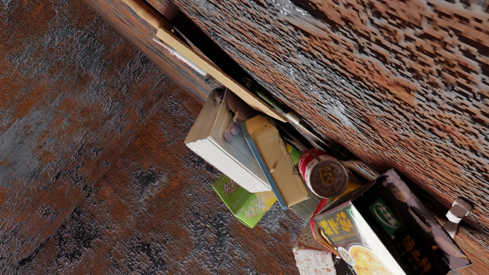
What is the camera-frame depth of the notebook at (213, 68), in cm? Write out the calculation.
Edge pixels: (157, 28), (283, 121)
Actual size across the view: about 23.5 cm
Apparent size = sqrt((283 - 157)^2 + (121 - 28)^2) = 157 px
Focal length: about 350 px
Depth = focal length * actual size / apparent size = 350 * 23.5 / 157 = 52.4 cm
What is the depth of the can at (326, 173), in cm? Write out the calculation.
Edge pixels: (300, 173), (348, 173)
Actual size across the view: about 6.8 cm
Apparent size = 348 - 300 = 48 px
Depth = focal length * actual size / apparent size = 350 * 6.8 / 48 = 49.6 cm
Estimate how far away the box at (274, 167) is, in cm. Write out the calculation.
Edge pixels: (252, 117), (297, 204)
Actual size across the view: about 17.5 cm
Apparent size = sqrt((297 - 252)^2 + (204 - 117)^2) = 98 px
Depth = focal length * actual size / apparent size = 350 * 17.5 / 98 = 62.5 cm
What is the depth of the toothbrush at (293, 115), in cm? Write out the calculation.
Edge pixels: (240, 79), (348, 159)
Actual size across the view: about 17.6 cm
Apparent size = sqrt((348 - 240)^2 + (159 - 79)^2) = 134 px
Depth = focal length * actual size / apparent size = 350 * 17.6 / 134 = 46.0 cm
